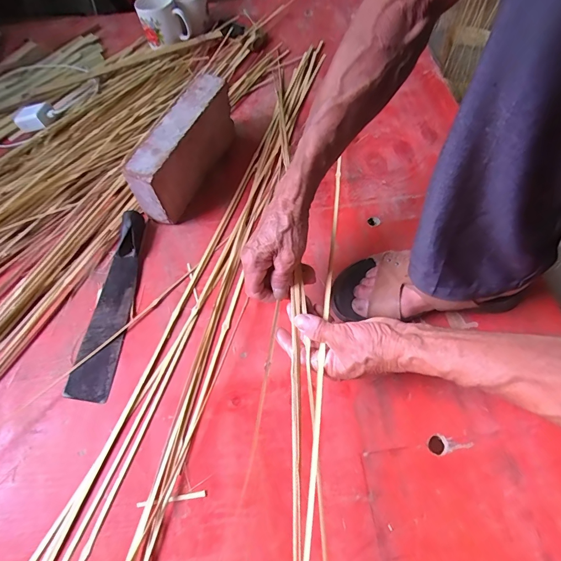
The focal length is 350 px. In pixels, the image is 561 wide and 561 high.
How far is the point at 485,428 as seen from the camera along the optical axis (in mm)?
435

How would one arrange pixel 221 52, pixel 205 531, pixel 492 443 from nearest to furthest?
pixel 205 531
pixel 492 443
pixel 221 52

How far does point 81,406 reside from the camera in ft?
1.45

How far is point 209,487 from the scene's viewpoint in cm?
40.5

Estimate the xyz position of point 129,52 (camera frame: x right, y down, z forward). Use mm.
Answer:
(-329, -497, 767)

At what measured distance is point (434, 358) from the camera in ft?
1.04

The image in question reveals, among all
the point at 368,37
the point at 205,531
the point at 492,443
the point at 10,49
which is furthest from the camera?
the point at 10,49

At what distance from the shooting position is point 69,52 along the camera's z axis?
2.533ft

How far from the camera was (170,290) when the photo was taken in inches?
20.38

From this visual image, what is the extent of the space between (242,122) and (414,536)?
686 mm

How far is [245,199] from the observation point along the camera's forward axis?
1.914 feet

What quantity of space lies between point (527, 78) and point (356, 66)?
197 mm

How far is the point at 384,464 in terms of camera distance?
0.42 metres

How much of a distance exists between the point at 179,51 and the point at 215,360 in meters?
0.67

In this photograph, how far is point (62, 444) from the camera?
42.8cm

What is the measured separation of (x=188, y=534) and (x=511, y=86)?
0.49 meters

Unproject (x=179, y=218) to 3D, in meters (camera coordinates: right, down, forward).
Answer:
(-0.163, -0.099, 0.568)

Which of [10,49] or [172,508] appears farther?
[10,49]

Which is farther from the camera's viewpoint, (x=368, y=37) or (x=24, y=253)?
(x=24, y=253)

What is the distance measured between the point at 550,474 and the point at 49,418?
60.6cm

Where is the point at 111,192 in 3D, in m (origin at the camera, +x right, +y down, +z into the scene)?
(-0.283, -0.146, 0.589)

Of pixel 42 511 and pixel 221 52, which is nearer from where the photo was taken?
pixel 42 511

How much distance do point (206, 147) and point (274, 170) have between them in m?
0.12
